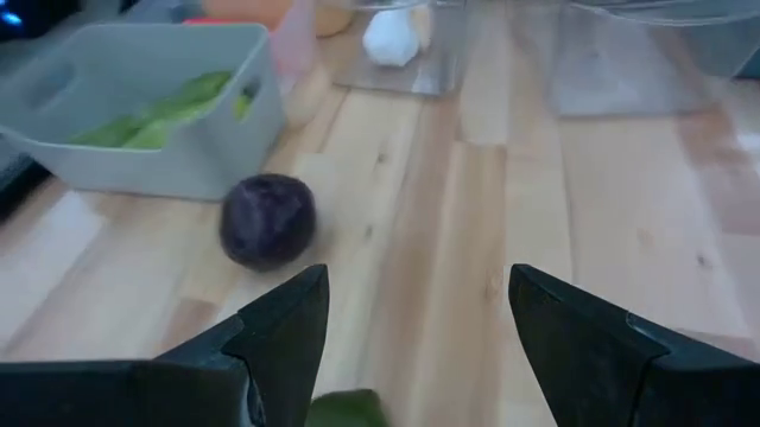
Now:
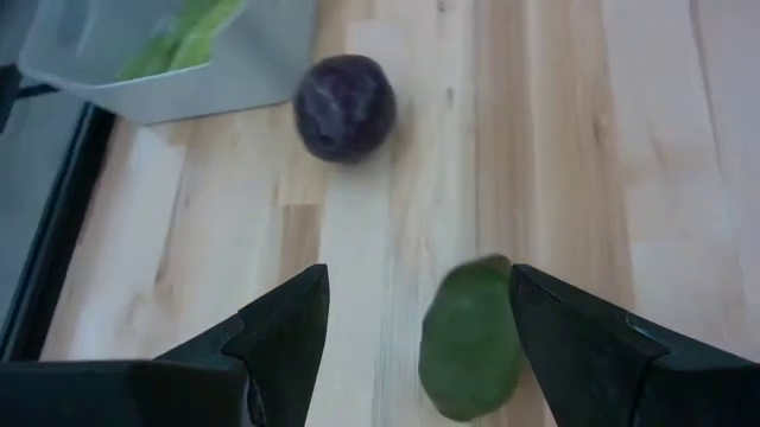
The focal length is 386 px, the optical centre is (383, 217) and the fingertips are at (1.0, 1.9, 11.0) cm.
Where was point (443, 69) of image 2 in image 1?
[369, 208]
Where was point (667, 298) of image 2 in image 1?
out of view
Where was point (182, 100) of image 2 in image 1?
[122, 175]
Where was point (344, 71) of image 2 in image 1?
[276, 188]
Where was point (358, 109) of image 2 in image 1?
[278, 223]
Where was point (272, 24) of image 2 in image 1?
[228, 134]
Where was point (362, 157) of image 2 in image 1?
[273, 268]
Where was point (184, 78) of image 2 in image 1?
[131, 157]
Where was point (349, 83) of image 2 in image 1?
[276, 199]
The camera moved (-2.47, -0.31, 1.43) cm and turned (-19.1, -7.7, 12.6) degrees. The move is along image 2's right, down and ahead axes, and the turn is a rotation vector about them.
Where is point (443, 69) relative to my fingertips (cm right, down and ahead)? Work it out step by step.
Same point in image 1: (369, 208)
Lens distortion: small
Without the rotation = (369, 208) rotated by (19.1, 7.7, -12.6) degrees = (405, 71)
Parallax in x = 405 - 443 = -38 px
Pixels from centre = 405 - 383 = 22 px
Depth = (focal length × move right - pixels from centre × move ahead) / parallax = (386 × (-2.47) - 22 × 1.43) / (-38) = (-953.42 - 31.46) / (-38) = -984.88 / (-38) = 25.9 cm
Right of the camera = (x - centre x) × depth / focal length = (443 - 383) × 25.9 / 386 = 4.0 cm
Down from the camera = (y - centre y) × depth / focal length = (69 - 217) × 25.9 / 386 = -9.9 cm
Offset = (right, down, depth) - fingertips = (4.0, -9.9, 25.9) - (1.0, 1.9, 11.0) = (3.0, -11.8, 14.9) cm
Would the fingertips close on that exact spot? no
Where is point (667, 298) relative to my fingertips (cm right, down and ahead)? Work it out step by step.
Same point in image 1: out of view, so can't triangulate
Estimated depth ≈ 18.1 cm
Right of the camera ≈ 13.5 cm
Down from the camera ≈ 3.9 cm
Offset = (right, down, depth) - fingertips = (13.5, 3.9, 18.1) - (1.0, 1.9, 11.0) = (12.5, 2.0, 7.1) cm
Would the fingertips close on that exact spot? no
